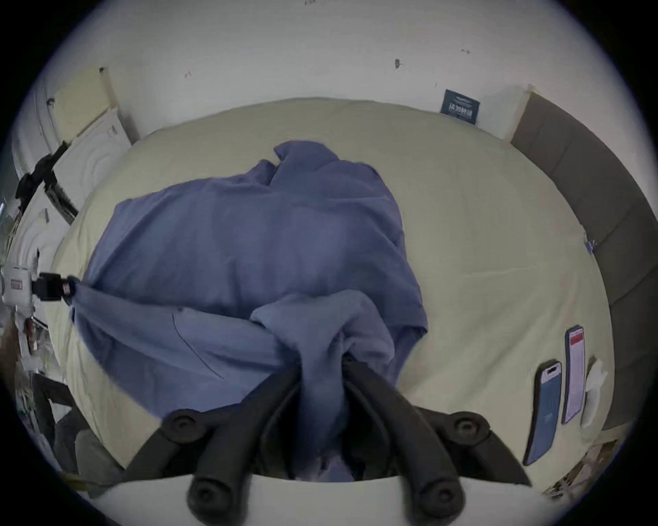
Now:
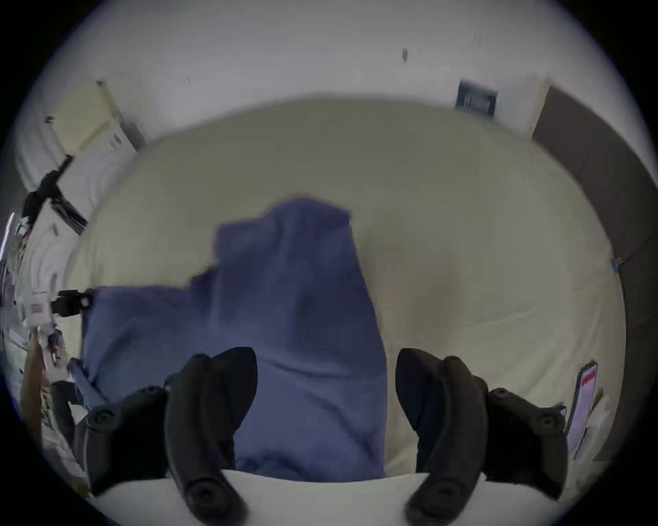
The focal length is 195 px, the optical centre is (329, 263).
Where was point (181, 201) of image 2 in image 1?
hidden
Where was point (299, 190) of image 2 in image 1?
hidden
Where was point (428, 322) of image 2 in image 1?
[419, 269]
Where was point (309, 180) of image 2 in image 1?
hidden
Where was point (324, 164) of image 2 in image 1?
hidden
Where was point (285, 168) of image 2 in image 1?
hidden
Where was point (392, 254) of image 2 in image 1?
hidden
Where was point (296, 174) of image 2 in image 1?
hidden
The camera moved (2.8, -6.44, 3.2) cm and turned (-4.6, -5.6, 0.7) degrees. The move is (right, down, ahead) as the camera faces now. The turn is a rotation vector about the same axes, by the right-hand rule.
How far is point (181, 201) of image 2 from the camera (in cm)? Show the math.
Match in image 1: hidden, so can't triangulate
Depth by eye ≈ 28.8 cm
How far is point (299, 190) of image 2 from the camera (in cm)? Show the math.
Match in image 1: hidden, so can't triangulate
Depth by eye ≈ 25.4 cm
